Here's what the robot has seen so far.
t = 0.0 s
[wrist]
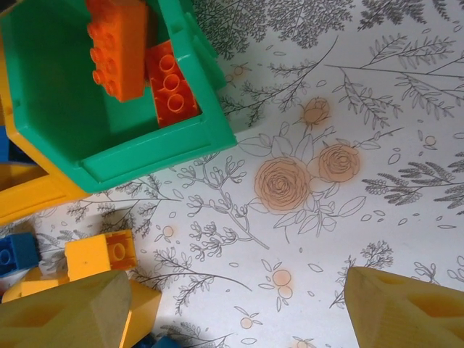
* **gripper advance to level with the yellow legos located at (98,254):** 9 cm.
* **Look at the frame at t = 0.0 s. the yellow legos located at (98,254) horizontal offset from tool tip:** 10 cm to the left.
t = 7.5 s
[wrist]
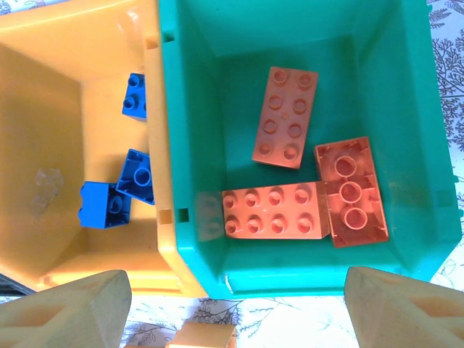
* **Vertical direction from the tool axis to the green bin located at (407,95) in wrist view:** Up.
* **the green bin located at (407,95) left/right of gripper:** Right.
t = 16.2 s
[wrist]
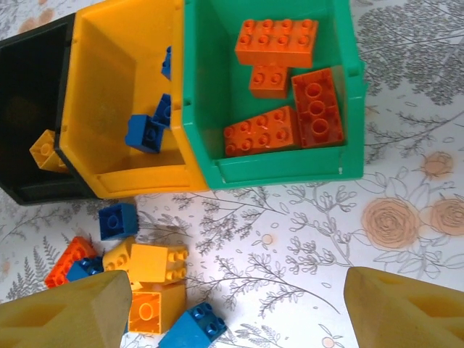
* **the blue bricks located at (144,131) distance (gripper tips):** 21 cm.
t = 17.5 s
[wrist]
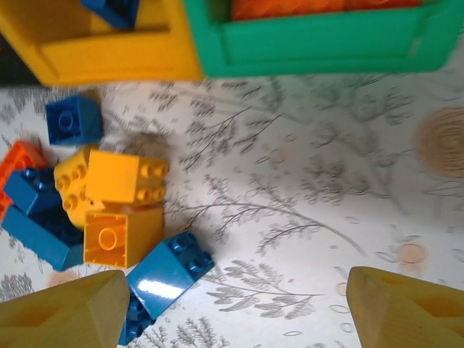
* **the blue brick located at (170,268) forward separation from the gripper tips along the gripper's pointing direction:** 6 cm.
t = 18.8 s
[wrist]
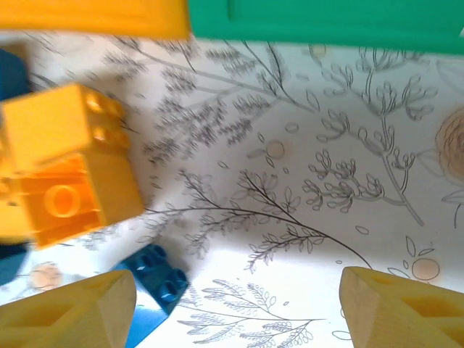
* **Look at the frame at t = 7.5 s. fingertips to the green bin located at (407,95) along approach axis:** 6 cm.
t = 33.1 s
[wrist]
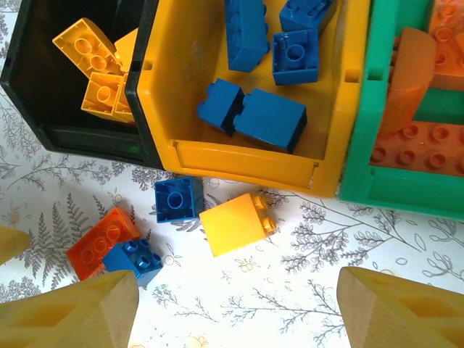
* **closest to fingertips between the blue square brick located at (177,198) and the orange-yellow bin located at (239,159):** The orange-yellow bin.
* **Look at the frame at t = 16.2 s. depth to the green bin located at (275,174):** 22 cm.
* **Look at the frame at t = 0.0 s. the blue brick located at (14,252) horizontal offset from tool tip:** 19 cm to the left.
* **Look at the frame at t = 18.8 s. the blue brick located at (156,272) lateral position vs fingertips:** 4 cm to the left.
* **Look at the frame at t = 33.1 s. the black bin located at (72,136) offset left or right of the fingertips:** 13 cm to the left.
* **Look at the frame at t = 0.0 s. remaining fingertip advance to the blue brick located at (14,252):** 12 cm.
